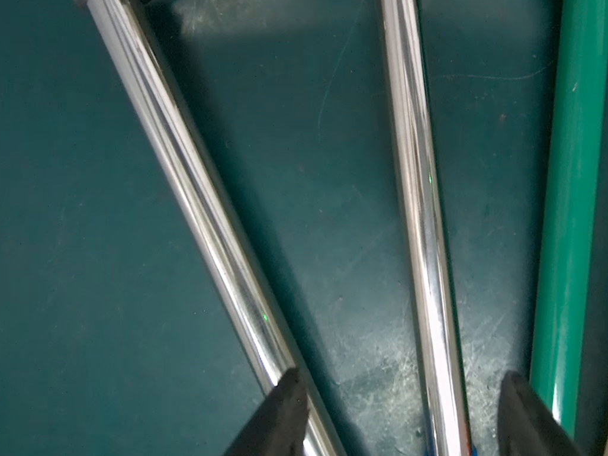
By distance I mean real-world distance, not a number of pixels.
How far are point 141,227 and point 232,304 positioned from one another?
6.6 cm

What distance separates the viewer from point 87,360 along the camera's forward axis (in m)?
0.239

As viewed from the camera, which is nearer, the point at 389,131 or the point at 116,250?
the point at 389,131

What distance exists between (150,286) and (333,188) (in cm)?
10.2

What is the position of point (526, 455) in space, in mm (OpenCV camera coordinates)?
(42, 41, 74)

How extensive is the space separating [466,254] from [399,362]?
0.062 m

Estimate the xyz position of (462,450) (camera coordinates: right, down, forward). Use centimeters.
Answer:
(7.4, 9.6, 18.5)

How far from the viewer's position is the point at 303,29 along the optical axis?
7.74 inches

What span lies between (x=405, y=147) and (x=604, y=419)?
16.9 centimetres

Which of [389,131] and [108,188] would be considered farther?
[108,188]

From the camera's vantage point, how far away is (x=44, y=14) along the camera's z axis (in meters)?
0.223

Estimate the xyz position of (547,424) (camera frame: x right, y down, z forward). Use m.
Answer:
(0.046, 0.035, 0.071)

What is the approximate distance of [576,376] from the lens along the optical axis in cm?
16.7

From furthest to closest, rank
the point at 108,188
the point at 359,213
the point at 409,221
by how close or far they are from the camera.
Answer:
the point at 108,188 → the point at 359,213 → the point at 409,221

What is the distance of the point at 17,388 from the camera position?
248 millimetres

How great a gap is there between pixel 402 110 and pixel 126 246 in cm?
15.1

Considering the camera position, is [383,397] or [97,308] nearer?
[383,397]

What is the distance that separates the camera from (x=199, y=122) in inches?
8.41

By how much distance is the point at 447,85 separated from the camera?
18.5 cm

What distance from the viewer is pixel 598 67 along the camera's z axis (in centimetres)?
14.5

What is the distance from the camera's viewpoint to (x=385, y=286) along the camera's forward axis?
204mm

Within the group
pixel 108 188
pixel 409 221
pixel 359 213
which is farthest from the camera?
pixel 108 188

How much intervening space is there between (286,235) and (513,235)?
0.379ft
